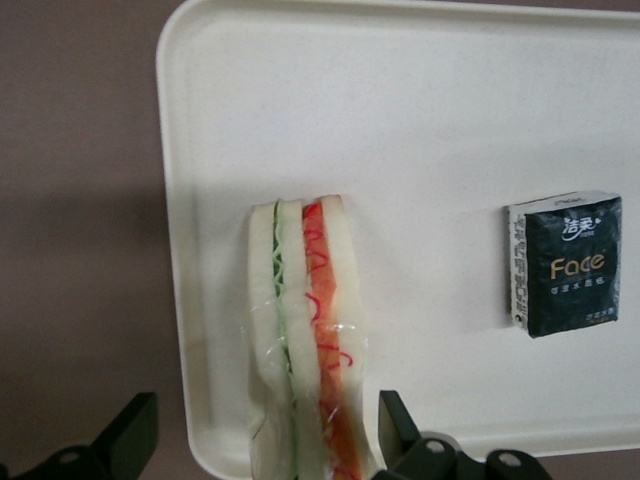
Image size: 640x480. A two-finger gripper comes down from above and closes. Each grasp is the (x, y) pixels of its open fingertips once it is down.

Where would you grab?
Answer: [[486, 229], [627, 184]]

